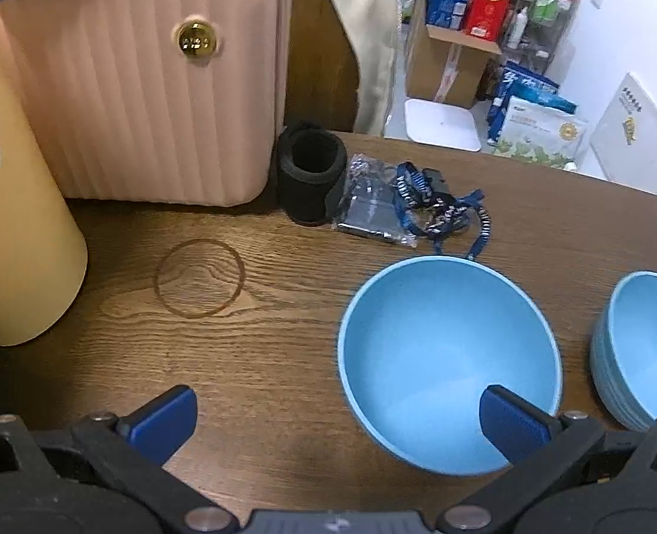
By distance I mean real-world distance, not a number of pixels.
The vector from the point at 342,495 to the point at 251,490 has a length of 6.1 centimeters.
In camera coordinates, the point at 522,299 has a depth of 29.0 centimeters.
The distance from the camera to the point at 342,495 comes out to 27.4 centimeters.
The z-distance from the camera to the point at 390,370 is 31.5 centimeters.
